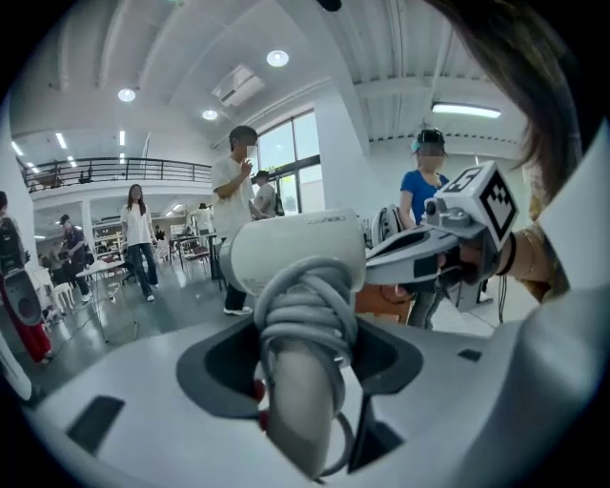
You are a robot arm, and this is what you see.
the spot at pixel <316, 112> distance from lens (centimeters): 317
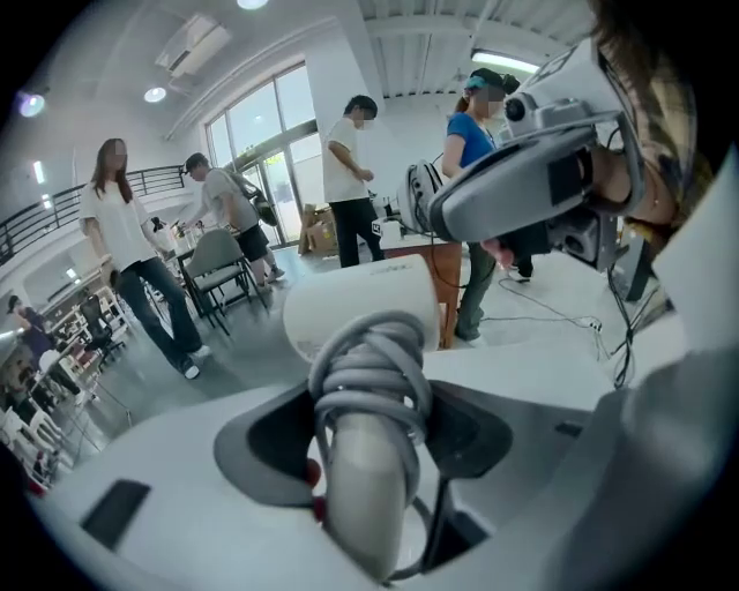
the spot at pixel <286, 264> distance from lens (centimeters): 268
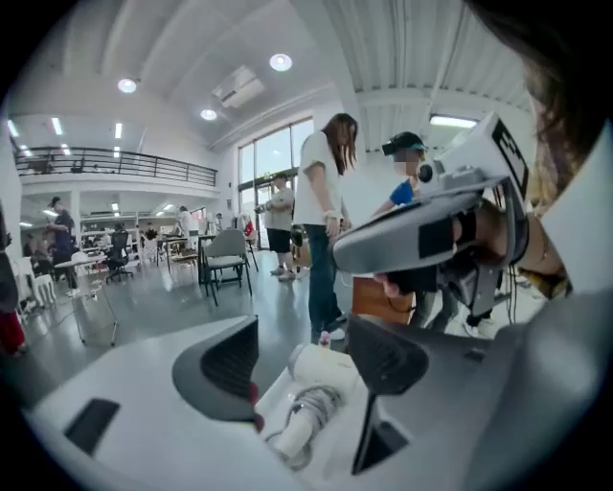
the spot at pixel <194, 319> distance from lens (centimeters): 107
